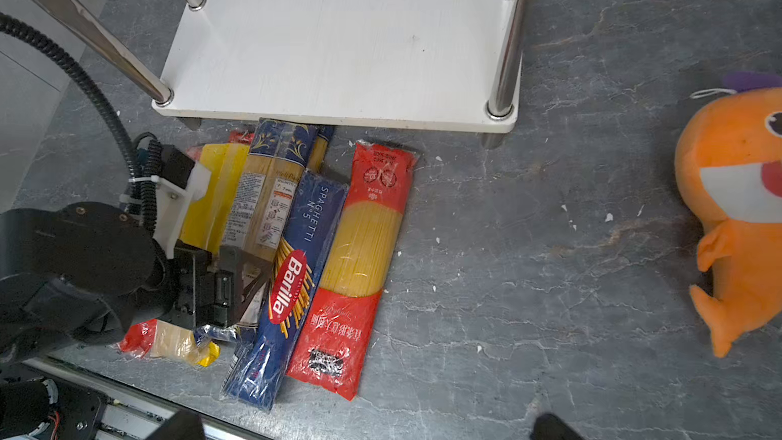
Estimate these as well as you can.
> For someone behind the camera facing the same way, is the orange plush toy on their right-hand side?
yes
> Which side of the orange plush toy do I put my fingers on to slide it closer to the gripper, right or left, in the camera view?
right
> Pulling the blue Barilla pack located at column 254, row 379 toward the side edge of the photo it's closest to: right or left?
left
